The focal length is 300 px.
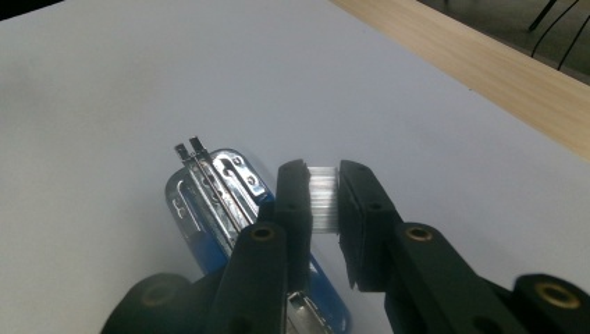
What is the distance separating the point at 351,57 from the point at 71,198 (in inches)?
9.53

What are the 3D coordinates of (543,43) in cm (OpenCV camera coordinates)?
(102.9, -50.7, 124.2)

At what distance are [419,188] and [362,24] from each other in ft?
0.598

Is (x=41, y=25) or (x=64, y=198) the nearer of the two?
(x=64, y=198)

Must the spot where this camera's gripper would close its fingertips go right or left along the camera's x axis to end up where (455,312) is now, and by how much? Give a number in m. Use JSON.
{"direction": "right", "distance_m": 0.017}

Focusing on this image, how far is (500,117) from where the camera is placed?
0.218m

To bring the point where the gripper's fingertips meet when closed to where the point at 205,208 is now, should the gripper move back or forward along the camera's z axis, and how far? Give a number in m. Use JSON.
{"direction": "forward", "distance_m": 0.054}

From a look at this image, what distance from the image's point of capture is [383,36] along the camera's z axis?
0.915ft

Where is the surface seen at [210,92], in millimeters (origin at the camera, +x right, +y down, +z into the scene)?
(-70, -62, 254)

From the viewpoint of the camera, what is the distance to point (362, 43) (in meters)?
0.276

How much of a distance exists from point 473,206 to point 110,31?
0.372m

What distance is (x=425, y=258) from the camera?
6.1cm

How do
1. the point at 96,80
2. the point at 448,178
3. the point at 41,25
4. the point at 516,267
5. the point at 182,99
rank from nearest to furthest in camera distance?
1. the point at 516,267
2. the point at 448,178
3. the point at 182,99
4. the point at 96,80
5. the point at 41,25

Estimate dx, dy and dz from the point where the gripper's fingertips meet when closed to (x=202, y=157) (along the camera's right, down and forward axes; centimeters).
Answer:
(-6.1, -1.1, 6.0)

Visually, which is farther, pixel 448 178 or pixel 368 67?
pixel 368 67

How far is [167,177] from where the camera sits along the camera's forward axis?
0.687 feet

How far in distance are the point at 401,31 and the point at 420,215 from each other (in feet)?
0.724

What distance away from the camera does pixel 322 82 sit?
25.2 centimetres

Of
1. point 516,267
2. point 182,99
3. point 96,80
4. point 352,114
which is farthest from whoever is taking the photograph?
point 96,80

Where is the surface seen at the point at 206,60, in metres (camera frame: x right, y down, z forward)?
(-0.081, -0.098, 0.279)

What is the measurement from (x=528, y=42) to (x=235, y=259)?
1679 millimetres

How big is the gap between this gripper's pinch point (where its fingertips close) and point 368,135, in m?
0.118

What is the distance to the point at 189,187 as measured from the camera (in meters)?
0.175

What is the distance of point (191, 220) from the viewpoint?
172 mm

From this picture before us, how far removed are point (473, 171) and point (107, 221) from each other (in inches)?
9.41

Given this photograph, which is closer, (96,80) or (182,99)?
(182,99)

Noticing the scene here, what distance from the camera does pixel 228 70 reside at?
268mm
